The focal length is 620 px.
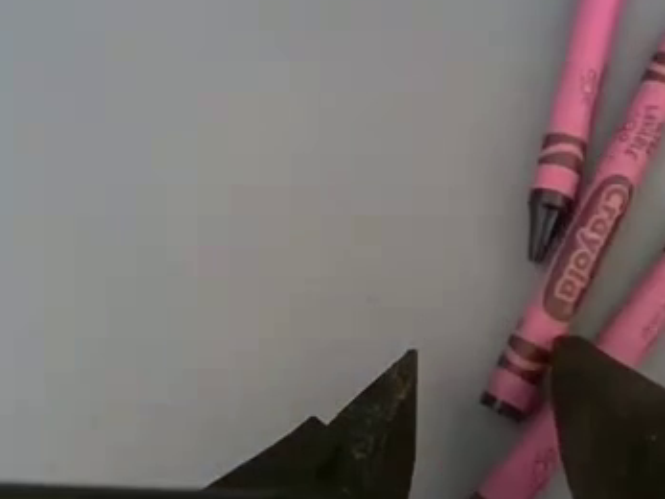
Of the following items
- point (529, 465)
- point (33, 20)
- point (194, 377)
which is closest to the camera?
point (529, 465)

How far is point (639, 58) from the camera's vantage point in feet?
0.367

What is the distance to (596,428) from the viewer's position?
81 millimetres

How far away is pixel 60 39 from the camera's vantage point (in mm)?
143

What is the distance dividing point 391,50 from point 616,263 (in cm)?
6.0

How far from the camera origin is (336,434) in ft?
0.228

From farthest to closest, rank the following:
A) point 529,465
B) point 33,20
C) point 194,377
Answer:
1. point 33,20
2. point 194,377
3. point 529,465

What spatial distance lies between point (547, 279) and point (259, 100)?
0.068 m

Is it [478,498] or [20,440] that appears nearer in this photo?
[478,498]

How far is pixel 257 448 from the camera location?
0.118 meters

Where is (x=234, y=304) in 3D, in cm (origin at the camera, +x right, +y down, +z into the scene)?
(-1.8, 1.1, 12.4)

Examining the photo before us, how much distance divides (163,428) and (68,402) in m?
0.021

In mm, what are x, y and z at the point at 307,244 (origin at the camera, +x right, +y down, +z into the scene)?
(-4, -1, 122)

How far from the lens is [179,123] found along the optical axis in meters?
0.133

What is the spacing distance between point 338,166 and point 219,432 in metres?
0.056

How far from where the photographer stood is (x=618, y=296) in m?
0.106

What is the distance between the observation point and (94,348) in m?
0.129

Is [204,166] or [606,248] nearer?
[606,248]

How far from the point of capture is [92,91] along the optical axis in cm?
13.9

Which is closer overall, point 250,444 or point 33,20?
point 250,444

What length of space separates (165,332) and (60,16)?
0.074 metres

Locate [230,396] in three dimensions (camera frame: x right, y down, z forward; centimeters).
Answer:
(-1.9, 2.8, 12.1)
